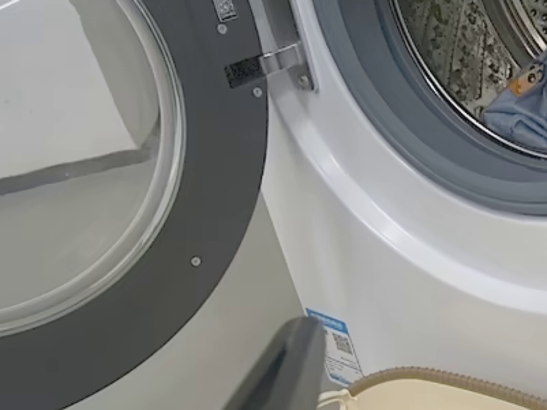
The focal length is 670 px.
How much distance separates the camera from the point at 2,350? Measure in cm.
50.1 cm
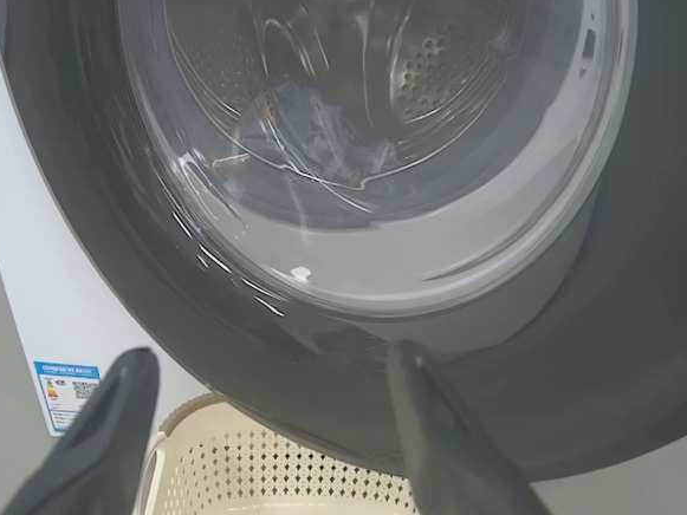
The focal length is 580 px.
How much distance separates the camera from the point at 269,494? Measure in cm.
57.0 cm
